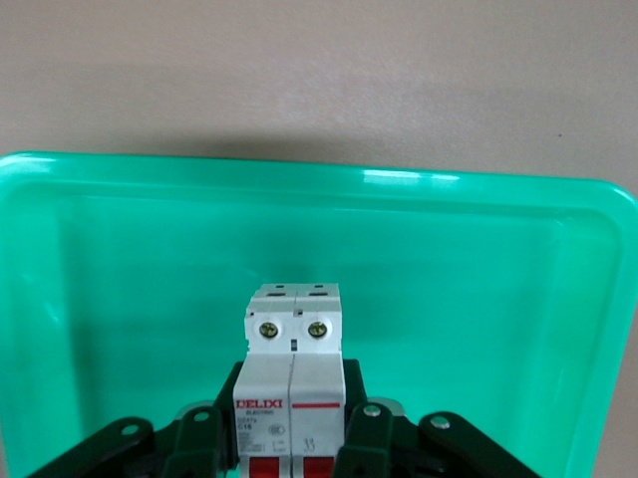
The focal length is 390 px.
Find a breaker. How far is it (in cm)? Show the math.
Pixel: (289, 393)
Endpoints: (236, 380), (344, 380)
Apparent size = 344 − 236 = 108 px
Real size ≈ 3.6 cm
Distance from the camera = focal length × real size ÷ apparent size = 390 × 3.6 ÷ 108 = 13.0 cm
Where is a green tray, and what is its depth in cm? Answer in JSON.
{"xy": [488, 284], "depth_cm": 22.1}
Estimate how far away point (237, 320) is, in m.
0.22
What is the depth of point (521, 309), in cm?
22.5
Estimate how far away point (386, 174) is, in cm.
17.5
